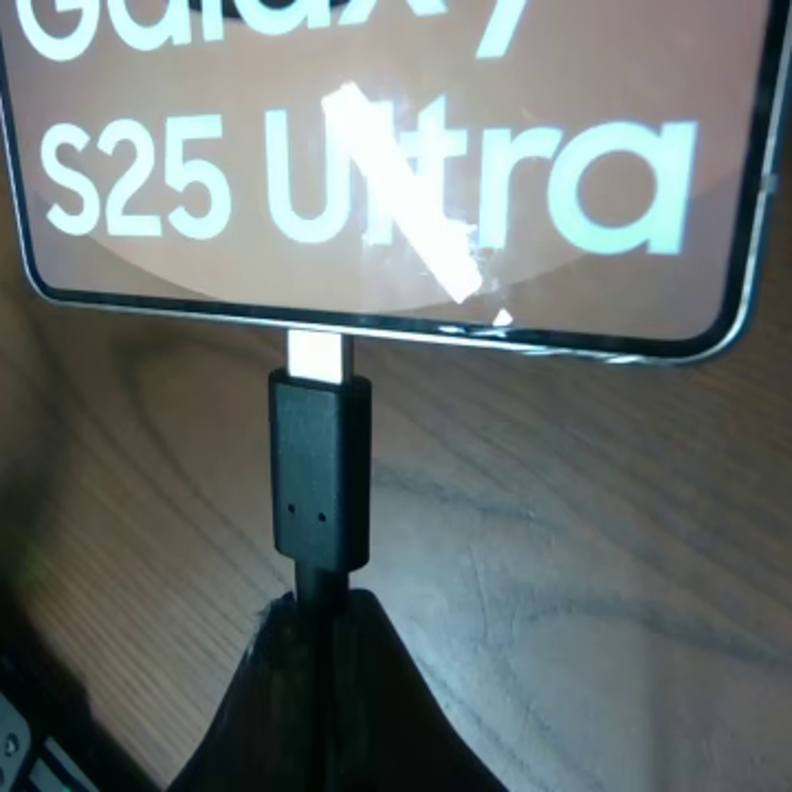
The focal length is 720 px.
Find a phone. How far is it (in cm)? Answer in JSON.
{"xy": [452, 172], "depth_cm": 6.3}
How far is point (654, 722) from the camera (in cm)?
23.2
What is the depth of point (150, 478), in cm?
34.3
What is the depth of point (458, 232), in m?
0.07
